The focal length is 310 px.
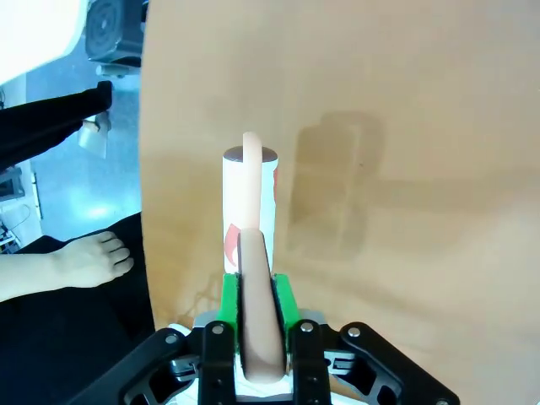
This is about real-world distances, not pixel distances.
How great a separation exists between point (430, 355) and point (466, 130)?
243 millimetres

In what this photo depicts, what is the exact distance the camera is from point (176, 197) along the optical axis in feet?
1.24

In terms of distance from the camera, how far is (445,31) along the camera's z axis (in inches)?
7.45

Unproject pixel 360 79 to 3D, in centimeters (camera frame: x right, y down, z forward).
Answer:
(7.7, -10.8, 23.7)

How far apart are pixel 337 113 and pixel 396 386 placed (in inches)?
8.84

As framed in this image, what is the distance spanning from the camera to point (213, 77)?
0.986 ft

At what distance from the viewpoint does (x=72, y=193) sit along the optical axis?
1770mm

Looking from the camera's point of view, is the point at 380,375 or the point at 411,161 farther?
the point at 411,161

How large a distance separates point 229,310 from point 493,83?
25.1 centimetres

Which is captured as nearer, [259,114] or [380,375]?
[380,375]

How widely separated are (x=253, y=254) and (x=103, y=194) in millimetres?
1708

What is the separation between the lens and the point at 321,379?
0.08 m

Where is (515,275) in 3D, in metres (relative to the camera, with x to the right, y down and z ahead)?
(0.232, 0.065, 0.218)

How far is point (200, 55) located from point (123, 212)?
144.1 cm

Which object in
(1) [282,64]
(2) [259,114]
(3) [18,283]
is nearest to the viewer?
(1) [282,64]

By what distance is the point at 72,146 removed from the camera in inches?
63.60

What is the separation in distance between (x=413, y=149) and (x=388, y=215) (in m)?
0.06

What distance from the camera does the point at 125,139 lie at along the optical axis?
1.36m

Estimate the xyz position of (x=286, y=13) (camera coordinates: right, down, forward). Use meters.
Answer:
(0.015, -0.180, 0.244)

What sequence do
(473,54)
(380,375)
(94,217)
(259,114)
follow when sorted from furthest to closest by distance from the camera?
1. (94,217)
2. (259,114)
3. (473,54)
4. (380,375)

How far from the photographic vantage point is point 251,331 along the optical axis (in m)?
0.12

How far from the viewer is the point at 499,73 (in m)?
0.18

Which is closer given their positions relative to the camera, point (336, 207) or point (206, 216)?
point (336, 207)
